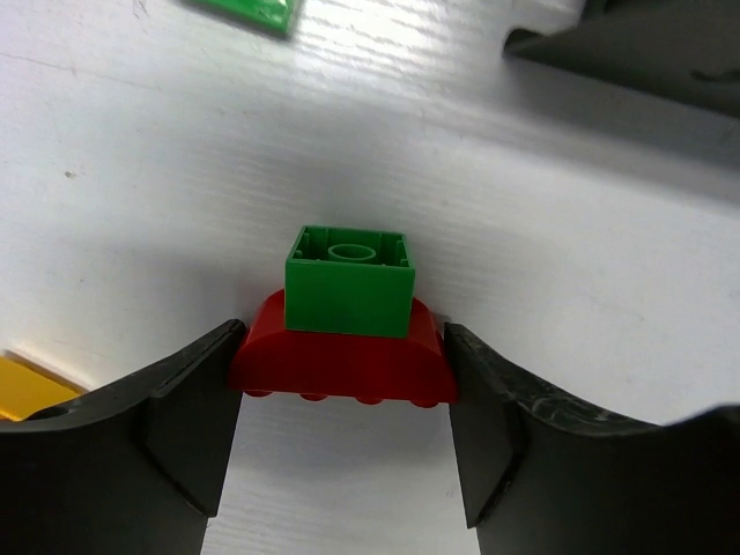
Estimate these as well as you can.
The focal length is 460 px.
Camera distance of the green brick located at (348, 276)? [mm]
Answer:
110
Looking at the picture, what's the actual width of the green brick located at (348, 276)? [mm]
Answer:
31
